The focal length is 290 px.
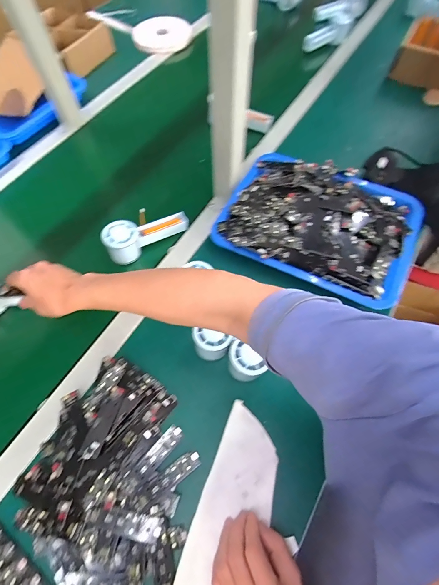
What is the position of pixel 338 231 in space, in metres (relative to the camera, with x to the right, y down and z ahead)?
(0.194, -0.099, 0.479)

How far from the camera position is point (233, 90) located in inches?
15.90

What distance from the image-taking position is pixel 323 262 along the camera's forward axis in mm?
468

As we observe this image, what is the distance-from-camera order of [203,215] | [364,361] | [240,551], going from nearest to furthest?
[364,361], [240,551], [203,215]

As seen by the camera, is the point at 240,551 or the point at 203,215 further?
the point at 203,215

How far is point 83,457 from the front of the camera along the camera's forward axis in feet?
1.221

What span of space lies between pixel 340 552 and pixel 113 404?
35.7 centimetres

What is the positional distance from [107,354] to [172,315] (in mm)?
183

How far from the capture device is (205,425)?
0.424 meters

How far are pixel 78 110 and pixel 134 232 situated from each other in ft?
1.427

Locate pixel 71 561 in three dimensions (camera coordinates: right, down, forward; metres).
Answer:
(-0.172, 0.312, 0.341)

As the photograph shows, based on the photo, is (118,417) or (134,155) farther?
(134,155)

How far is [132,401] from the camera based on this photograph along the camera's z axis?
42.5cm

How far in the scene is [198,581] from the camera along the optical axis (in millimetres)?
342

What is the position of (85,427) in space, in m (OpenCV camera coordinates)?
(-0.181, 0.183, 0.397)

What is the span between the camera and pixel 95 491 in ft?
1.179

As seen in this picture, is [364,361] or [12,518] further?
[12,518]

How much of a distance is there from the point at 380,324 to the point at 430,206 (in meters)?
0.592

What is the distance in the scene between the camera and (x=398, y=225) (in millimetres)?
518

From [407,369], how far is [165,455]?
332mm

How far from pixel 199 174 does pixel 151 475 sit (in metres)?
0.597

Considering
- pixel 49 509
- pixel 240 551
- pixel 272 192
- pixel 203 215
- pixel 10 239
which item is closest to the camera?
pixel 240 551

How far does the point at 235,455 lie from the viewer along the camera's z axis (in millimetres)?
399
